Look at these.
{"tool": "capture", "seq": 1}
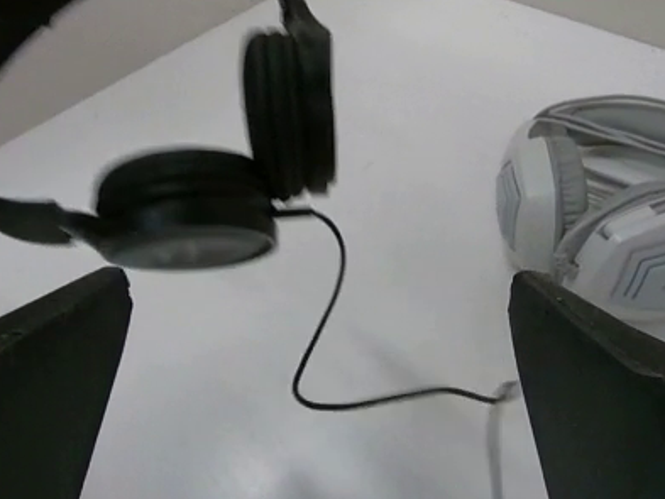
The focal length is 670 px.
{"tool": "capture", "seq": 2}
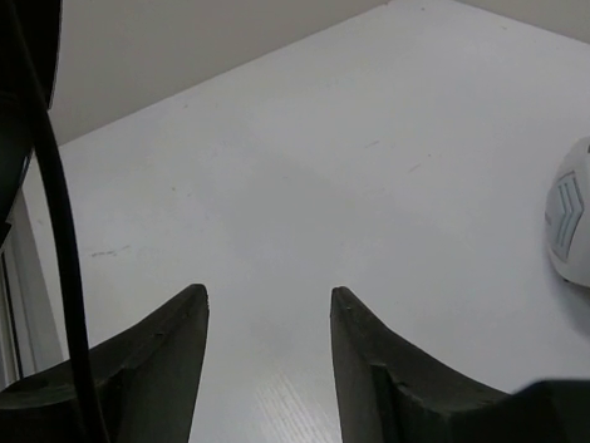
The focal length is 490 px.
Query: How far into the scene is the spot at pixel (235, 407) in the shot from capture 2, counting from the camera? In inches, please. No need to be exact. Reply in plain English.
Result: The depth of the spot at pixel (235, 407) in the shot from capture 2 is 14 inches.
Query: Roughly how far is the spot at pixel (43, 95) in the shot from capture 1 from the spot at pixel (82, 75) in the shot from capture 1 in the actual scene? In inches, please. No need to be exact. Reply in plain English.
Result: The spot at pixel (43, 95) in the shot from capture 1 and the spot at pixel (82, 75) in the shot from capture 1 are 2 inches apart.
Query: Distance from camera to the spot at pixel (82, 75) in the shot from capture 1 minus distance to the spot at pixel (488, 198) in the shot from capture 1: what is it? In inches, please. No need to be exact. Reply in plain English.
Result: From the camera, the spot at pixel (82, 75) in the shot from capture 1 is more distant than the spot at pixel (488, 198) in the shot from capture 1 by 8 inches.
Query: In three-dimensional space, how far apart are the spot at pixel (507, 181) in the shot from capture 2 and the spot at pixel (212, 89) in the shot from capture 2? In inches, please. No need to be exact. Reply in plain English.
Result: Between the spot at pixel (507, 181) in the shot from capture 2 and the spot at pixel (212, 89) in the shot from capture 2, the distance is 17 inches.
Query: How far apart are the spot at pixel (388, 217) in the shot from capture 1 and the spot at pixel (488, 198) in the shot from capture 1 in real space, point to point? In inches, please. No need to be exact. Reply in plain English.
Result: Measured point to point, the spot at pixel (388, 217) in the shot from capture 1 and the spot at pixel (488, 198) in the shot from capture 1 are 3 inches apart.
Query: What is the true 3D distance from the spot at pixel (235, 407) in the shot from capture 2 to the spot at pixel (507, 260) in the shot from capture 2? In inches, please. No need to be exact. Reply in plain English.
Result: The distance separating the spot at pixel (235, 407) in the shot from capture 2 and the spot at pixel (507, 260) in the shot from capture 2 is roughly 10 inches.
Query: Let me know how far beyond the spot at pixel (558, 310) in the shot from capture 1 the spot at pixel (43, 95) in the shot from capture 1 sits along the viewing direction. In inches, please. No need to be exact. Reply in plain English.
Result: Along the depth axis, the spot at pixel (43, 95) in the shot from capture 1 lies beyond the spot at pixel (558, 310) in the shot from capture 1 by 25 inches.
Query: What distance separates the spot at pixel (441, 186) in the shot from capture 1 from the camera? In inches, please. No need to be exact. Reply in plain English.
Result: From where the picture was taken, the spot at pixel (441, 186) in the shot from capture 1 is about 23 inches away.
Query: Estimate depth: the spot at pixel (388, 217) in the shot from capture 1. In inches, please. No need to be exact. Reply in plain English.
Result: The image puts the spot at pixel (388, 217) in the shot from capture 1 at a depth of 22 inches.
